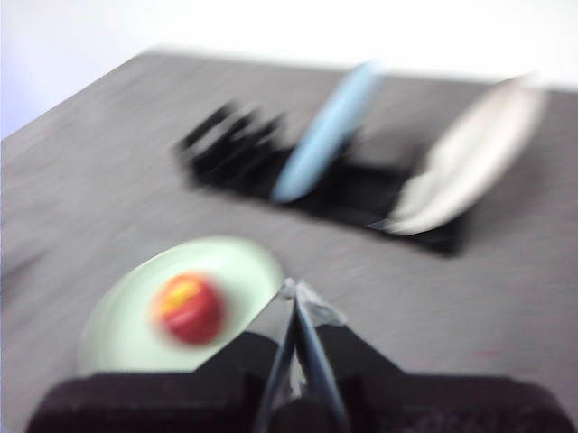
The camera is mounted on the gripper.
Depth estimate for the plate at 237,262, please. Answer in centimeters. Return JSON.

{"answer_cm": 49.1}

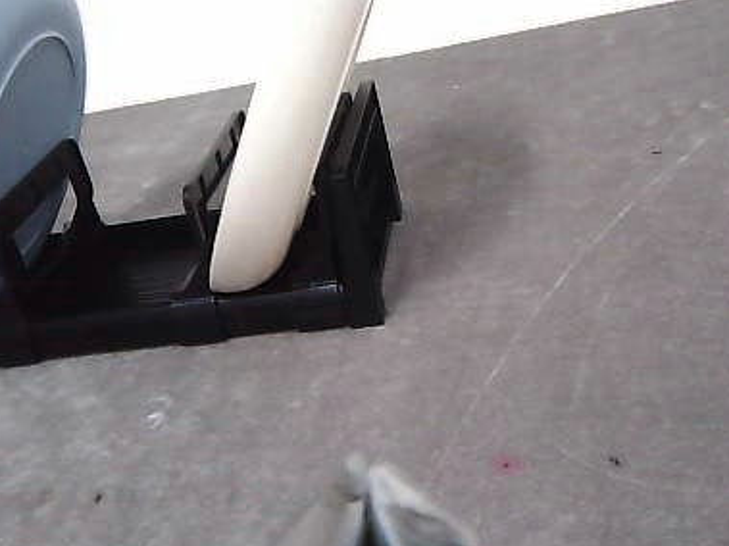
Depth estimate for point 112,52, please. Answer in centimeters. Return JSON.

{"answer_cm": 78.0}

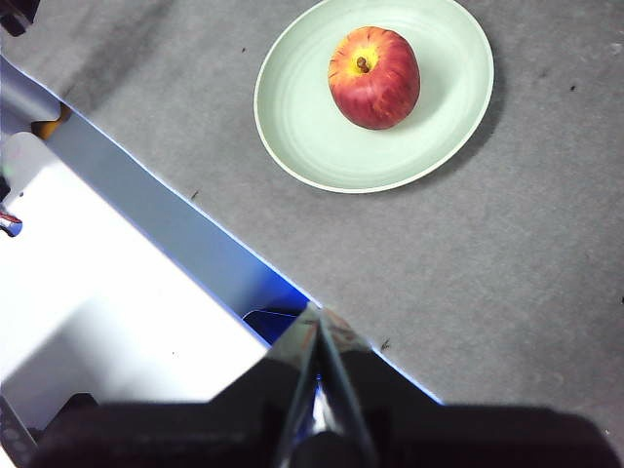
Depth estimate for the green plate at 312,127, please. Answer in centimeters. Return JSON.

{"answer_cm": 39.8}

